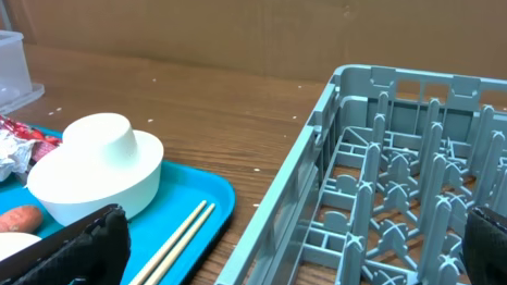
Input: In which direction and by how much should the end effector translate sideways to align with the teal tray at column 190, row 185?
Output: left 11.6 cm
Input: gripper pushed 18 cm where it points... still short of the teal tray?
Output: yep
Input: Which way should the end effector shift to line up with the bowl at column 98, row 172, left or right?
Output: left
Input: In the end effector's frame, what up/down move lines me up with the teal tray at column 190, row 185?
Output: down 17.9 cm
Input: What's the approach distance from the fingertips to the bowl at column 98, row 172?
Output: roughly 18.8 cm
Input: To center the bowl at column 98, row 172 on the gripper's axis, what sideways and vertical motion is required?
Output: left 18.0 cm; down 12.5 cm
